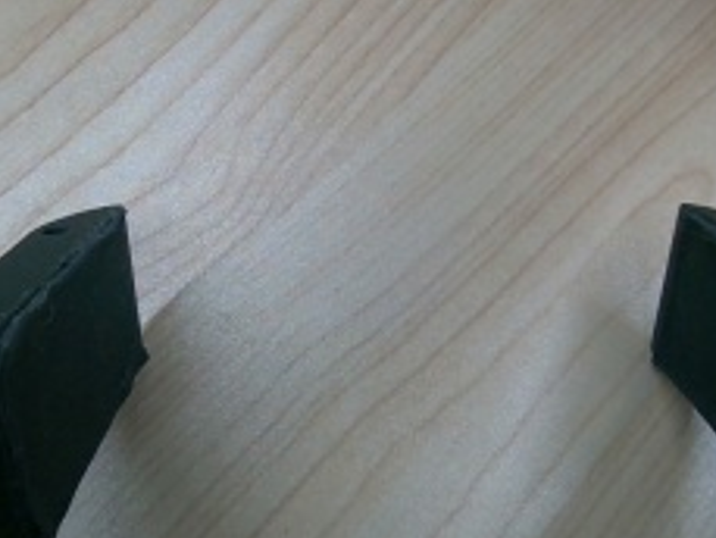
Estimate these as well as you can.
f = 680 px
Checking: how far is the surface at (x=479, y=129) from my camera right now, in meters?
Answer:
0.141 m
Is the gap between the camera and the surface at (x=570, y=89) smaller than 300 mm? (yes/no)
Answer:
yes
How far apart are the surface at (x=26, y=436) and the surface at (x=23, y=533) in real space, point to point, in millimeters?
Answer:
11 mm
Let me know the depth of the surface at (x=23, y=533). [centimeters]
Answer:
7.4 cm
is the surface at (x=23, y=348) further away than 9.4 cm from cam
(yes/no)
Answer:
no
